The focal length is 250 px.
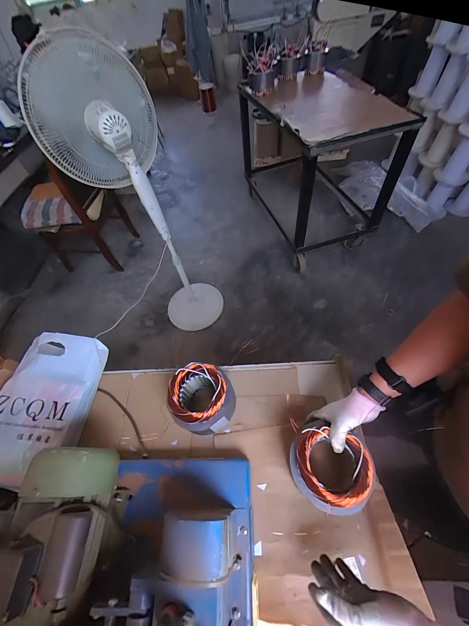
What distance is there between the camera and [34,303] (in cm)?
190.9

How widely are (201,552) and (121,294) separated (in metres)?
1.886

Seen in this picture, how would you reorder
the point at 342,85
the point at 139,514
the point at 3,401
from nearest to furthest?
the point at 139,514 → the point at 3,401 → the point at 342,85

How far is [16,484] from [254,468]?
0.524m

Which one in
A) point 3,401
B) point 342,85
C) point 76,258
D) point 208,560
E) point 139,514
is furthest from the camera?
point 76,258

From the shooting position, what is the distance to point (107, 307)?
1.925 m

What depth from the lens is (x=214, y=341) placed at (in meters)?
1.522

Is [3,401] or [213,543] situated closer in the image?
[213,543]

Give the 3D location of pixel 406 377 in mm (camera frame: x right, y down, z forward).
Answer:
(296, 110, 428)

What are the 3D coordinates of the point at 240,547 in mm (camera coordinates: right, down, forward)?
(10, 429, 453)

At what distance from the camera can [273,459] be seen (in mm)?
570

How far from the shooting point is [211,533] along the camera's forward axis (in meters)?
0.366

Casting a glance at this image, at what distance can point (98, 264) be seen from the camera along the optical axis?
6.595ft

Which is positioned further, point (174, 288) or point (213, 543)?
point (174, 288)

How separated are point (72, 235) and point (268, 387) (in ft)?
6.234

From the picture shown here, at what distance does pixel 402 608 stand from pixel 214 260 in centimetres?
194.0

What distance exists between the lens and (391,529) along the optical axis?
46.9cm

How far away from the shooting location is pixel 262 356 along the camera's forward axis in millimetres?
1460

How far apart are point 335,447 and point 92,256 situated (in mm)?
2131

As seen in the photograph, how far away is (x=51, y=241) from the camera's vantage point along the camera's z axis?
1869 millimetres

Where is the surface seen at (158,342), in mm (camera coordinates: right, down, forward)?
(-486, 186, 1580)

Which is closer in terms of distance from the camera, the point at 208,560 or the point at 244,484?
the point at 208,560

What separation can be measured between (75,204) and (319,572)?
2092 mm
